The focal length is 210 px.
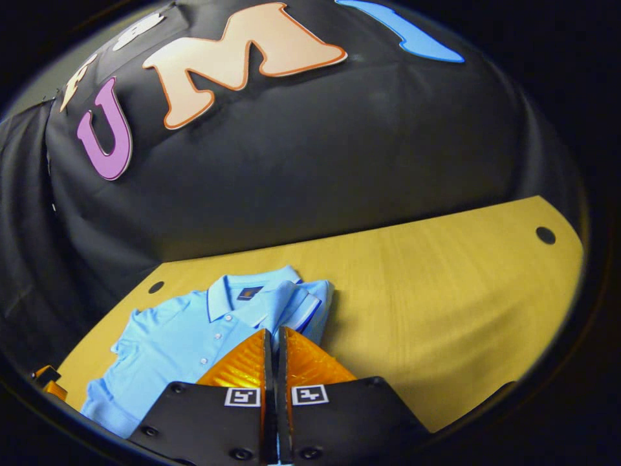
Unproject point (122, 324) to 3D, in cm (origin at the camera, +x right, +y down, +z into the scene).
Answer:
(-41.7, 24.1, 27.9)

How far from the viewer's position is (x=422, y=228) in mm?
332

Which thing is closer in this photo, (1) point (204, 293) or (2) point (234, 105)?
(2) point (234, 105)

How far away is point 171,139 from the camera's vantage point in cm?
30.3

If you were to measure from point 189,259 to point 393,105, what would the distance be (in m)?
0.62

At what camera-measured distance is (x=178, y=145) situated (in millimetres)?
312

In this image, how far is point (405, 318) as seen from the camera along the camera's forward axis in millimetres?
190

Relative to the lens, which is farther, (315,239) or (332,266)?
(315,239)

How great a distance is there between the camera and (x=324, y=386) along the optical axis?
64mm

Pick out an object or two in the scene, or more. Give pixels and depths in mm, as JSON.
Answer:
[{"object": "sleeve", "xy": [301, 304], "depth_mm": 168}]

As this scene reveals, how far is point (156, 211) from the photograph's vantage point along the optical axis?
388mm

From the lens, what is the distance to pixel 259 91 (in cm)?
26.4

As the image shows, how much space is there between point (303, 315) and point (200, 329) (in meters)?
0.20

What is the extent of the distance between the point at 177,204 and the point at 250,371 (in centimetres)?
43.5

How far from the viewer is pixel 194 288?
0.36m

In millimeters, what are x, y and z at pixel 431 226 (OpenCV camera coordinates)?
(218, -14, 327)

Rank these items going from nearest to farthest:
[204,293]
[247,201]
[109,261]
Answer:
[204,293]
[247,201]
[109,261]

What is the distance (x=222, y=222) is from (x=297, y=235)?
0.539 ft
